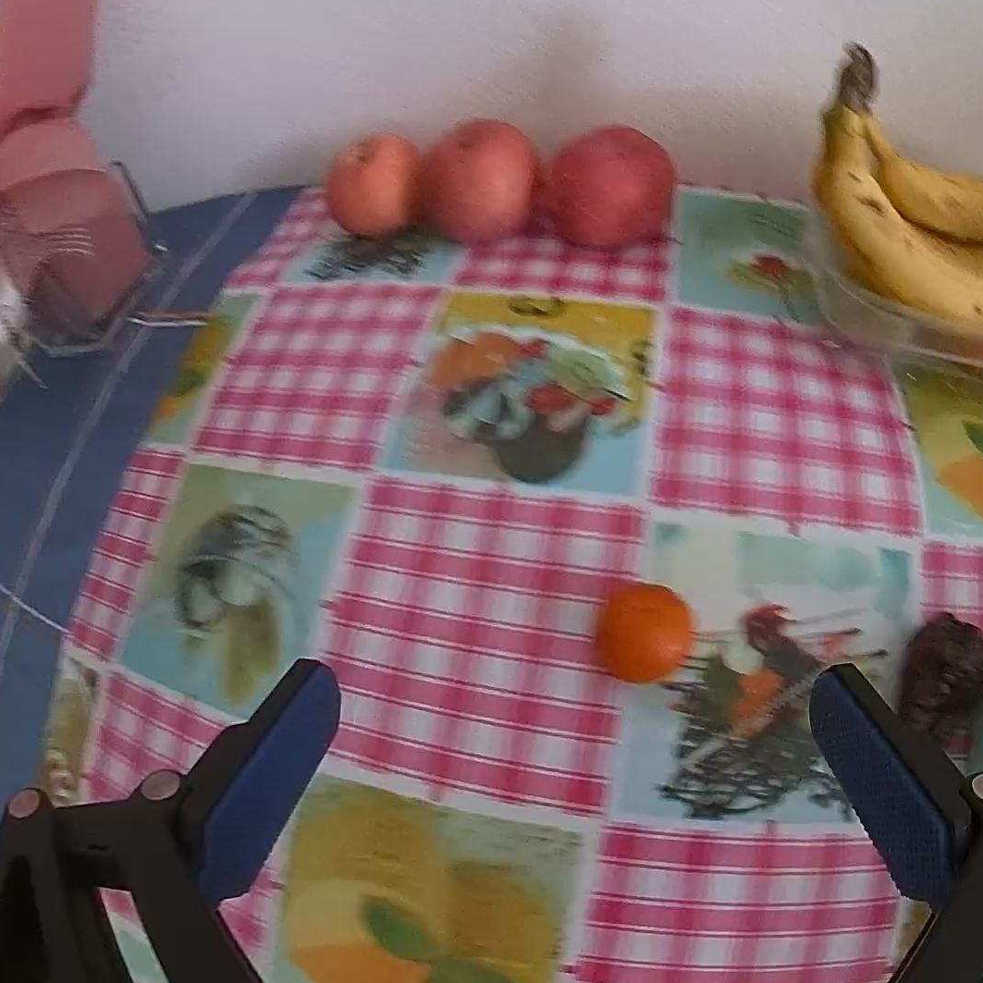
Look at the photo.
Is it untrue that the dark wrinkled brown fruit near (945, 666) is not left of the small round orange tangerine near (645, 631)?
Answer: no
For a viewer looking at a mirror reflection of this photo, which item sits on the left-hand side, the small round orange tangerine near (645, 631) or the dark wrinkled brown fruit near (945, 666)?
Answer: the dark wrinkled brown fruit
